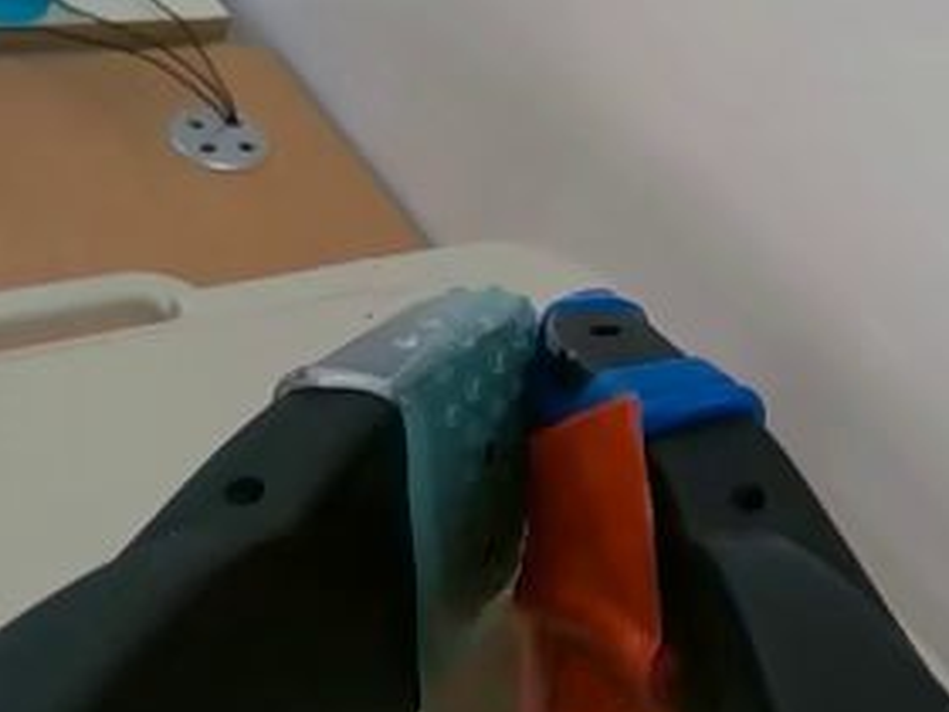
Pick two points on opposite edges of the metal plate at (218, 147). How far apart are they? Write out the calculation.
True span: about 7.4 cm
Edge pixels: (170, 125), (266, 157)
Span in pixels = sqrt((266 - 170)^2 + (157 - 125)^2) = 101 px
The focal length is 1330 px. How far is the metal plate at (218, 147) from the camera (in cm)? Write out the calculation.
Depth = focal length * true span / span in pixels = 1330 * 7.4 / 101 = 97.4 cm
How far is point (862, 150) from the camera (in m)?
0.721
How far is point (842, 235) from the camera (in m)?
0.744
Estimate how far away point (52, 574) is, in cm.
45.2
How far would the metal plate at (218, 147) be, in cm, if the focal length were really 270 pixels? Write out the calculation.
Depth = focal length * true span / span in pixels = 270 * 7.4 / 101 = 19.8 cm
